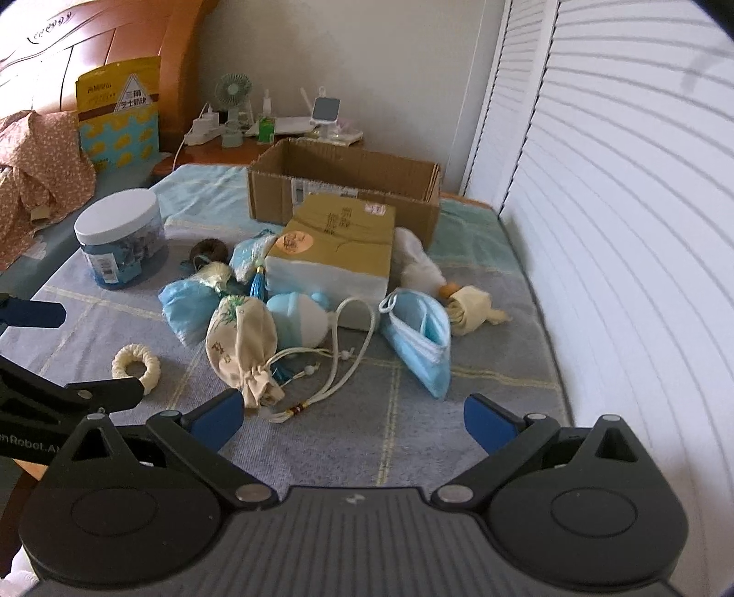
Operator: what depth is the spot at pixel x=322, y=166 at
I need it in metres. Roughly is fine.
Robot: 0.46 metres
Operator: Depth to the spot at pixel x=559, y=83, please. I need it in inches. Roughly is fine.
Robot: 12 inches
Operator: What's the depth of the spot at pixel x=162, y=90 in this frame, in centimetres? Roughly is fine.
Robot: 70 centimetres
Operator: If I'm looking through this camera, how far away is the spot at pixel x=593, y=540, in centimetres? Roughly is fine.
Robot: 4 centimetres
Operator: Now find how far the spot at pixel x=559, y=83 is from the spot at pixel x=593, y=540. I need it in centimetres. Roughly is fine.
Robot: 50 centimetres
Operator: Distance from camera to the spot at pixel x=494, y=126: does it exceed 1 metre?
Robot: no
